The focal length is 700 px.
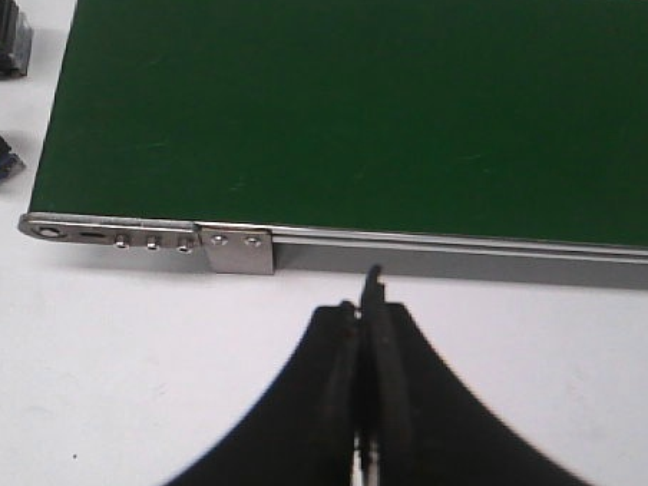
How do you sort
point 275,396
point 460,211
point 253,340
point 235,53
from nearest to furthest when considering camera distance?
1. point 275,396
2. point 460,211
3. point 235,53
4. point 253,340

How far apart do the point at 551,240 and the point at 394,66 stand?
119 millimetres

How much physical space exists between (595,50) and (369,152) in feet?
0.455

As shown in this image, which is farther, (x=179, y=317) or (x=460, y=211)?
(x=179, y=317)

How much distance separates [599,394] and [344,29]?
238 millimetres

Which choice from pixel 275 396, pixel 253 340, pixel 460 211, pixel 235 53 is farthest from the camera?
pixel 253 340

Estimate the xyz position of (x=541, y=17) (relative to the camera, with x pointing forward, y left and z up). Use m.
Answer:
(0.372, -0.118, 0.122)

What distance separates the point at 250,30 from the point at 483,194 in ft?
0.484

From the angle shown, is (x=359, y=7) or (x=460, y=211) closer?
(x=460, y=211)

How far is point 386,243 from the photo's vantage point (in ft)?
1.098

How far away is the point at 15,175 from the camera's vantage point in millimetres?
407

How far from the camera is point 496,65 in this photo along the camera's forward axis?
362mm

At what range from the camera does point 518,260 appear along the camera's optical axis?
0.403m

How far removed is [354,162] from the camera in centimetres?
34.1

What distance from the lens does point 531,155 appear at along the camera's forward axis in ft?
1.133

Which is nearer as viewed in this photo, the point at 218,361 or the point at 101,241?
the point at 101,241

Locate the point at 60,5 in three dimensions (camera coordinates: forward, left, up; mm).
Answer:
(445, 166, 150)

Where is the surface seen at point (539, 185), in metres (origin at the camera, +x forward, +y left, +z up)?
(0.340, -0.106, 0.028)

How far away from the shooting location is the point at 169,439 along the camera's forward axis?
0.366m

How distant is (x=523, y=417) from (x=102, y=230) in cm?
23.3

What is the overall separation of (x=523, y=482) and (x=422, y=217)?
27.4cm

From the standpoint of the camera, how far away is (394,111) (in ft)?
1.151

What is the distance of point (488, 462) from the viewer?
6.5cm
